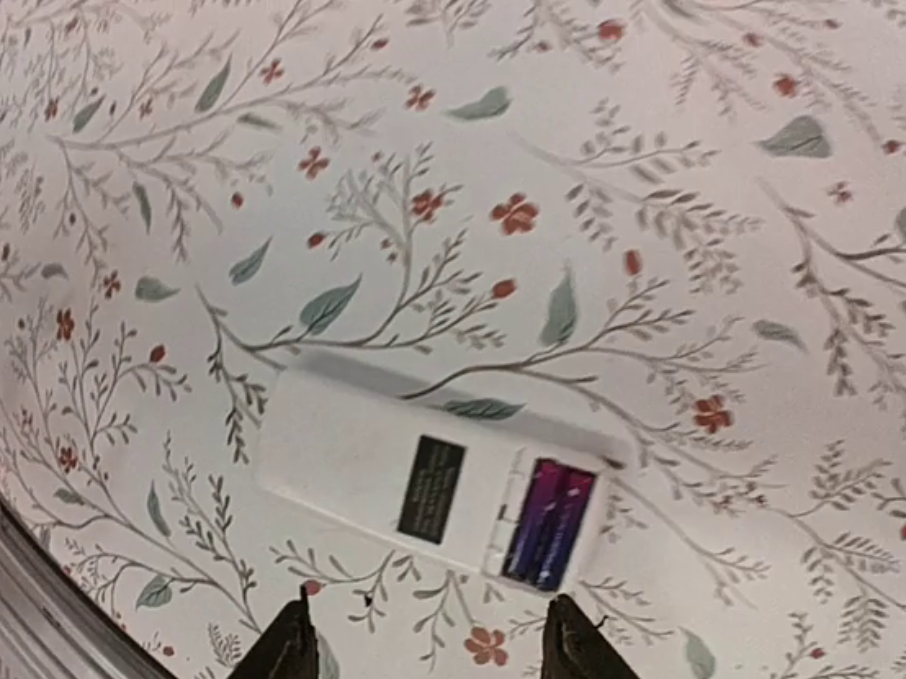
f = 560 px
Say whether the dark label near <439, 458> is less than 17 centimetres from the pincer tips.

Yes

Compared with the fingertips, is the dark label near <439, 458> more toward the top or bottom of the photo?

Top

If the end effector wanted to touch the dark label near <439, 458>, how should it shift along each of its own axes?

0.5 centimetres right, 3.2 centimetres down, 9.2 centimetres forward

